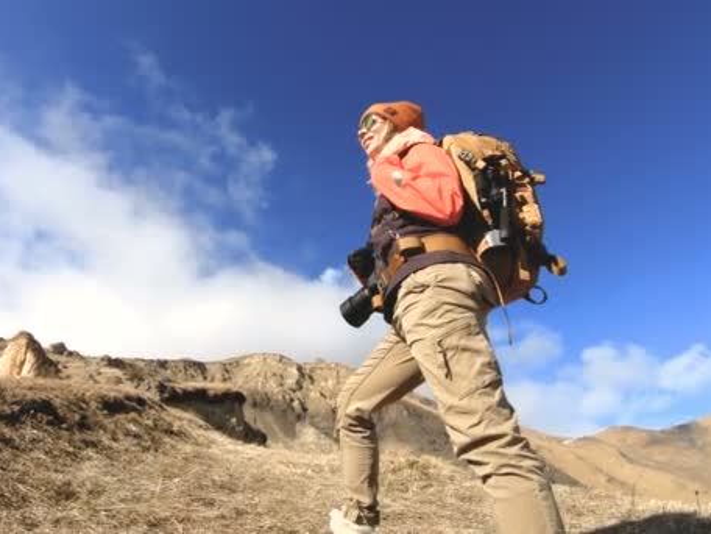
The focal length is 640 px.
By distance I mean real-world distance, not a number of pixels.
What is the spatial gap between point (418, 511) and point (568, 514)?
1.44m

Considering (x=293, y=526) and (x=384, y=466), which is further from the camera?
(x=384, y=466)

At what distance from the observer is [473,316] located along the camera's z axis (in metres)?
2.76

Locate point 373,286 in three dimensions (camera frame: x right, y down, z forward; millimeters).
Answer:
(102, 109, 3590)

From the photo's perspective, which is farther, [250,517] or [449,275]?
[250,517]

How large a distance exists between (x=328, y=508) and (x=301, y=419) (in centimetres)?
4943

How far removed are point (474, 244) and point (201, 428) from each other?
32.3 ft

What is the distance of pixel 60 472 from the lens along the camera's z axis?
658 cm

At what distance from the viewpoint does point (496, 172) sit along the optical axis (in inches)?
121

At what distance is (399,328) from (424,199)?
65cm

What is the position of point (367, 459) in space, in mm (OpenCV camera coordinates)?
(68, 1100, 3638)

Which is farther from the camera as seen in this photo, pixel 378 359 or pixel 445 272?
pixel 378 359

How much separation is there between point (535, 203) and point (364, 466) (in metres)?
1.74

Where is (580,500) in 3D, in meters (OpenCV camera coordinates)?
(2.39, 2.48, 6.80)

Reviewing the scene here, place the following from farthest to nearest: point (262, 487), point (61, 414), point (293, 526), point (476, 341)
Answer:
1. point (61, 414)
2. point (262, 487)
3. point (293, 526)
4. point (476, 341)

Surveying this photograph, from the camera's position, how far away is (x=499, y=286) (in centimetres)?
317

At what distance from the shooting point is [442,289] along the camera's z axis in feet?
9.12

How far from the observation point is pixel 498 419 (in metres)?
2.48

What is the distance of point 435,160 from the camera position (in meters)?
3.06

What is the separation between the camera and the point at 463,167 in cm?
309

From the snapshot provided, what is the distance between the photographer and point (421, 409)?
210ft

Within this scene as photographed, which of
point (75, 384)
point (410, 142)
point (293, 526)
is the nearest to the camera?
point (410, 142)

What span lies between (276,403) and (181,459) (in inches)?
1868
